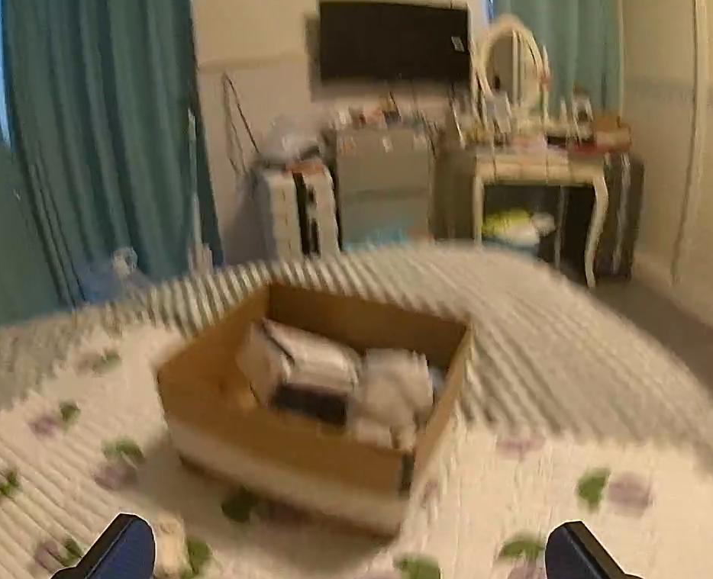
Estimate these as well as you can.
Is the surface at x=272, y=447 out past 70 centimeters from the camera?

no

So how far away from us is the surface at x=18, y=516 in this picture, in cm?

32.6 centimeters

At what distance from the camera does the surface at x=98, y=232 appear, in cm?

210.3 centimeters

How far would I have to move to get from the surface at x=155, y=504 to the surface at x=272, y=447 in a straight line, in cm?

13.8 centimeters

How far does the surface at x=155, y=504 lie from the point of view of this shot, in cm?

34.7 centimeters

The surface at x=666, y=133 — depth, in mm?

2038 millimeters

